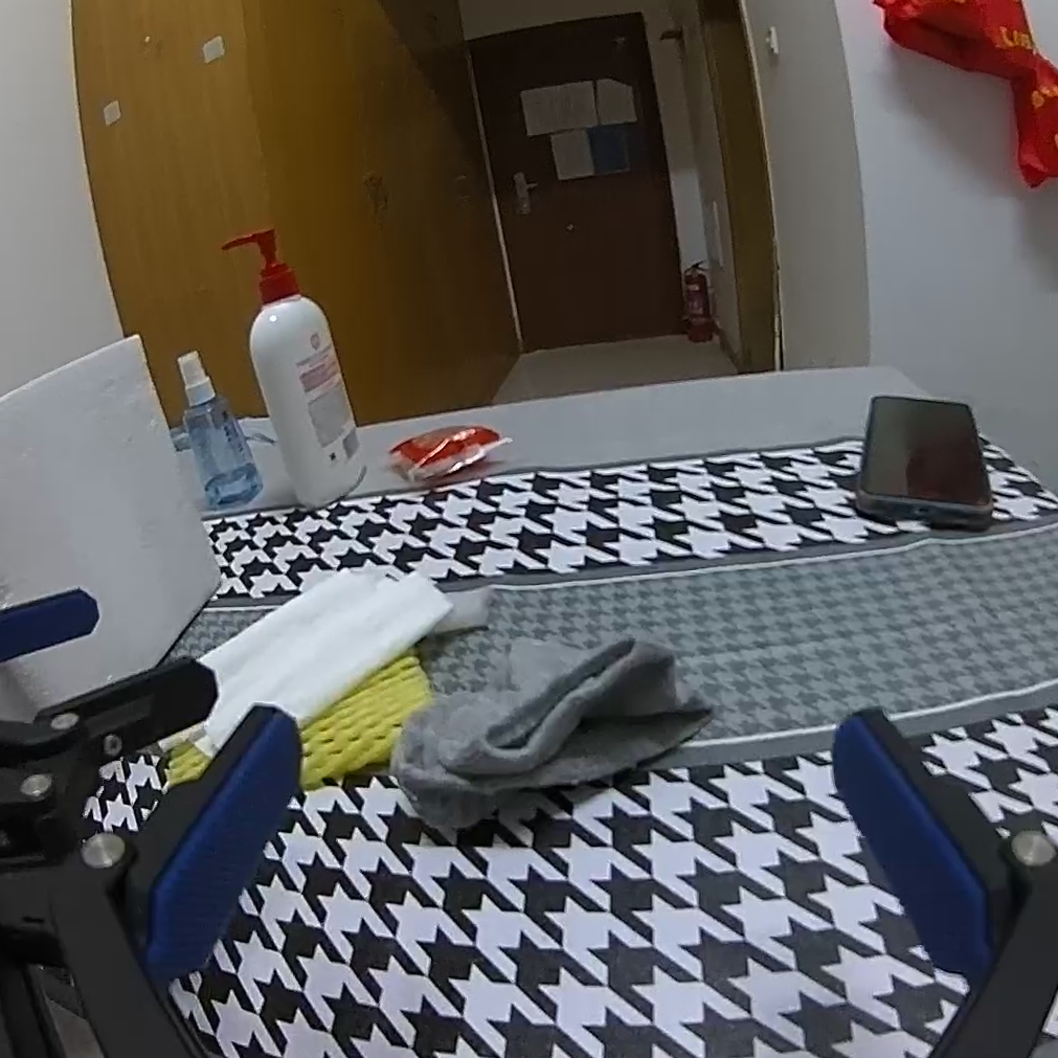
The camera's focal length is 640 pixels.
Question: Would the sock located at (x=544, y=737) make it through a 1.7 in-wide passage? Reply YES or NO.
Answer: NO.

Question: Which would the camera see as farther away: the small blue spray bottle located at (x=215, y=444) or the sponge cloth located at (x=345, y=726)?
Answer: The small blue spray bottle.

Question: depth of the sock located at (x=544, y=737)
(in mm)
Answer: 172 mm.

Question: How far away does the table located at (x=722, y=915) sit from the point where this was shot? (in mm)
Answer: 147 mm.

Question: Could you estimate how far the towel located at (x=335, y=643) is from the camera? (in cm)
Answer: 23.9 cm.

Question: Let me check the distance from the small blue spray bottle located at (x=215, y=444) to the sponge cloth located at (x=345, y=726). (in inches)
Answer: 13.3 in.

